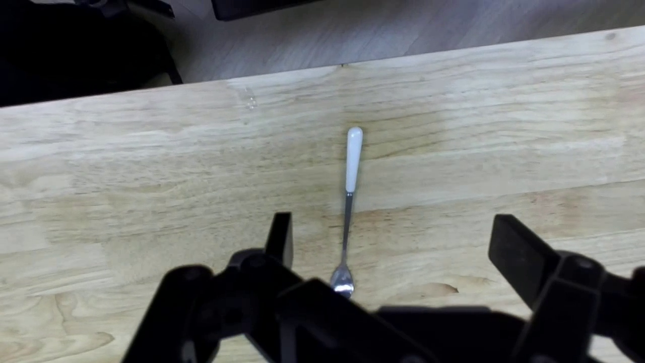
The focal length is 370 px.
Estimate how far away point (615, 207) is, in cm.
36.1
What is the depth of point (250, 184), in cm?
35.2
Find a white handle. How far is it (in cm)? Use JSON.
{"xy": [355, 135], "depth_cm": 33.3}
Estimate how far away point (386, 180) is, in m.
0.352
